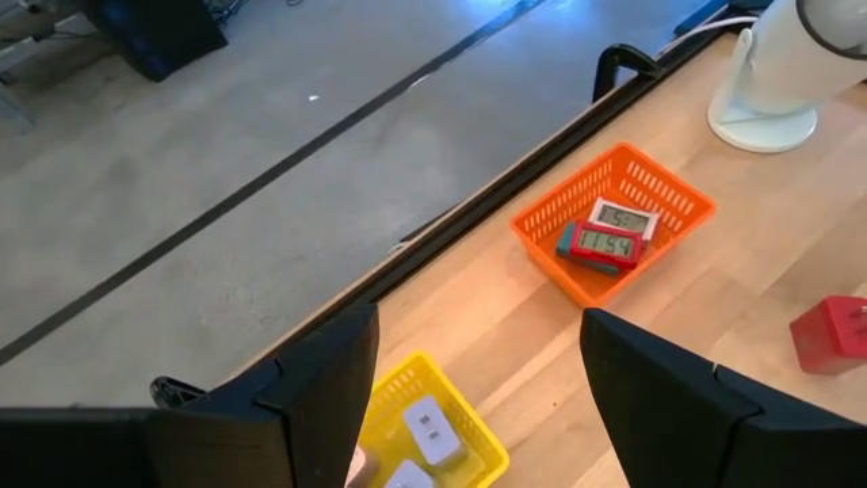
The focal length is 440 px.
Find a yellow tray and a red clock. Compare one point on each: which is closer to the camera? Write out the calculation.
Yellow tray: at (416, 380), depth: about 37.6 cm
Red clock: at (606, 244), depth: about 41.5 cm
Compare the depths: 37.6 < 41.5
Closer: yellow tray
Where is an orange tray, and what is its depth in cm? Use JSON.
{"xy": [625, 178], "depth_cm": 45.9}
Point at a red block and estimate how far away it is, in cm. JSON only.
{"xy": [829, 331], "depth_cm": 32.9}
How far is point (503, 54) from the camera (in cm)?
200.5
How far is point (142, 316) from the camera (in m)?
1.55
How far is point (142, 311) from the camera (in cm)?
156.1
